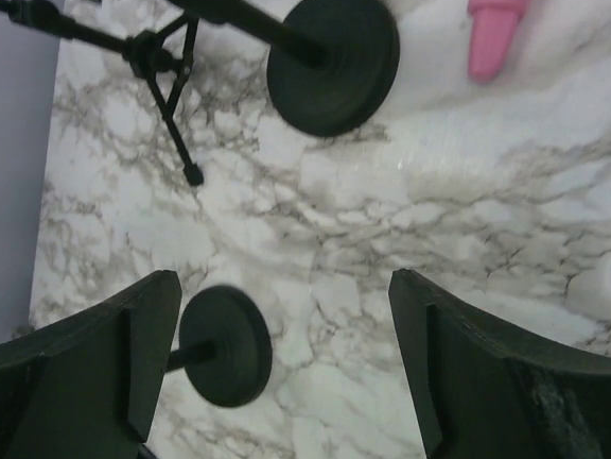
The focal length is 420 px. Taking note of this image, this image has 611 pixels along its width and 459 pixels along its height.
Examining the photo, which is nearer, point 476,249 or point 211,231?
point 476,249

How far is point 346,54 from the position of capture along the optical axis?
0.29 meters

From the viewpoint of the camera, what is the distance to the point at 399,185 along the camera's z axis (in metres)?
0.28

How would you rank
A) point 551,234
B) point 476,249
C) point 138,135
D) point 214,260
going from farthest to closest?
point 138,135, point 214,260, point 476,249, point 551,234

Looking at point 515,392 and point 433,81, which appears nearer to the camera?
point 515,392

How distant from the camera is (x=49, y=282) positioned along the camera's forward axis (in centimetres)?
61.6

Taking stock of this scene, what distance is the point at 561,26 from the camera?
0.740 feet

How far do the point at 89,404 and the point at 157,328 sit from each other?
0.130 feet

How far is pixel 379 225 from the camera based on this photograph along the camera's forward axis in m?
0.29

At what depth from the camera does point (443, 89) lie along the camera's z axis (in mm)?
264

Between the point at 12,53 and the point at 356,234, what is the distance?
1.941 feet

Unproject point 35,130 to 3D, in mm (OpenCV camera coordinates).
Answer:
(-415, -152, 628)

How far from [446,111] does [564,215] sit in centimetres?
9.3

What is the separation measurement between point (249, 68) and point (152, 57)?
8.3 cm

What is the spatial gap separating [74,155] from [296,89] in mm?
398

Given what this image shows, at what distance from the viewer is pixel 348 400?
310 millimetres

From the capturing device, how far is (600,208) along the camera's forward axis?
21.7cm

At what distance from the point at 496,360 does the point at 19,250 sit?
0.77 meters

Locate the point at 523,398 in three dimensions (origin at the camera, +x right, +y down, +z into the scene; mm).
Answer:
(32, 25, 62)

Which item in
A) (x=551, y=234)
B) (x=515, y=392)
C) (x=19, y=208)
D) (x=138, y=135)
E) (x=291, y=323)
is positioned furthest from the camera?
(x=19, y=208)

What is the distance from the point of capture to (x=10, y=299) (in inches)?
26.40

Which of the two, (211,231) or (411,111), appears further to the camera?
(211,231)

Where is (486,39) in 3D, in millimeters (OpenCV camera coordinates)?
(99, -104, 226)
